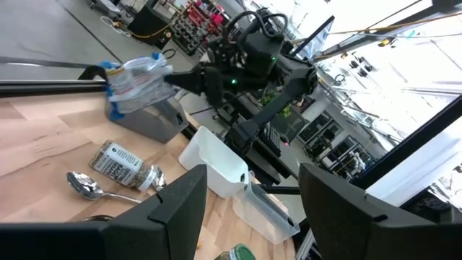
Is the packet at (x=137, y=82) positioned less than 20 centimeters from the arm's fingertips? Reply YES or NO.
NO
